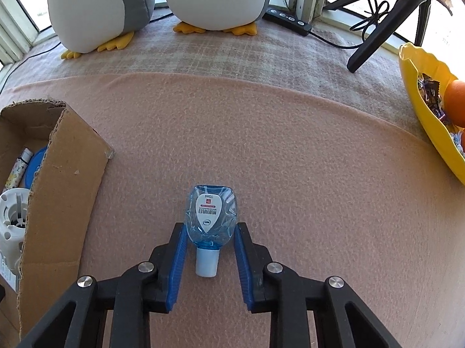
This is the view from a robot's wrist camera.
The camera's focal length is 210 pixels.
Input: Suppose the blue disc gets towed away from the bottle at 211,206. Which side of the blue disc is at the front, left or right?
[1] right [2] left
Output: 2
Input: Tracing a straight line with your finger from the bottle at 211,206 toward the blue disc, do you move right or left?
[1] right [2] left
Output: 2
